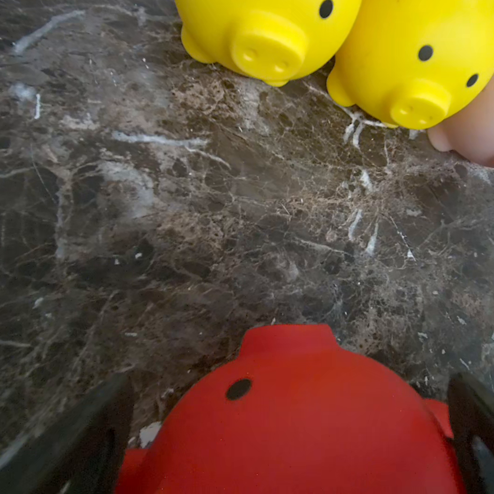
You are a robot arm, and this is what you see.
<question>Would moving the gripper 5 cm in its pointing direction leave it still before the yellow pig at (439, 25)? (Y/N)</question>
<answer>Y</answer>
<question>right shift needed to reach the red piggy bank at (352, 444)? (Y/N)</question>
<answer>Y</answer>
<question>Could you tell me how far to the left or right the yellow pig at (439, 25) is from the fingers? Reply in plain English.</question>
<answer>My estimate is 7.8 cm to the right.</answer>
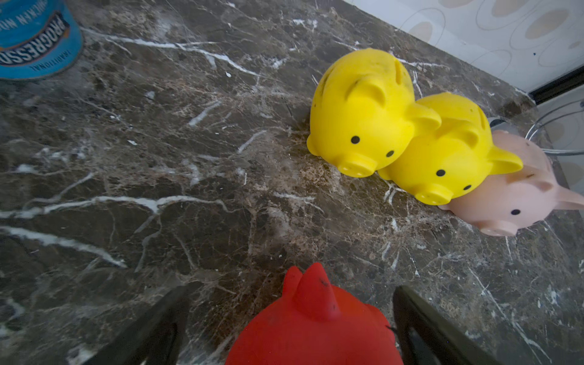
<question>Would moving the gripper 25 cm in its pointing direction leave it still before the yellow pig at (447, 161)? (Y/N)</question>
<answer>N</answer>
<question>right shift needed to reach the yellow pig at (447, 161)? (Y/N)</question>
<answer>Y</answer>
